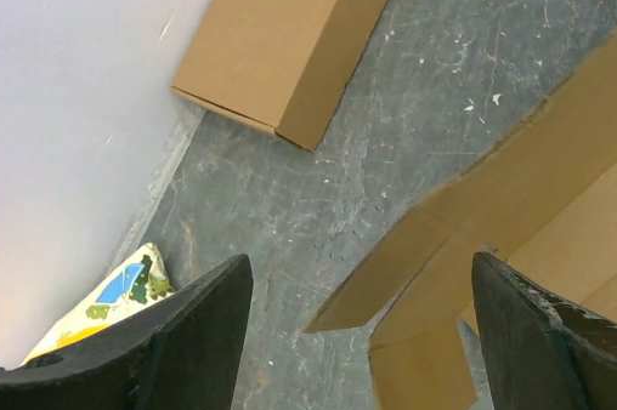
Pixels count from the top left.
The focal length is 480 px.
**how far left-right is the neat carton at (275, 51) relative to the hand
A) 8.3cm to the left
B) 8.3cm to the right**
A)

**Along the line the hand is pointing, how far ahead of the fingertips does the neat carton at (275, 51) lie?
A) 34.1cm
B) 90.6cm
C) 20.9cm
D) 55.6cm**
A)

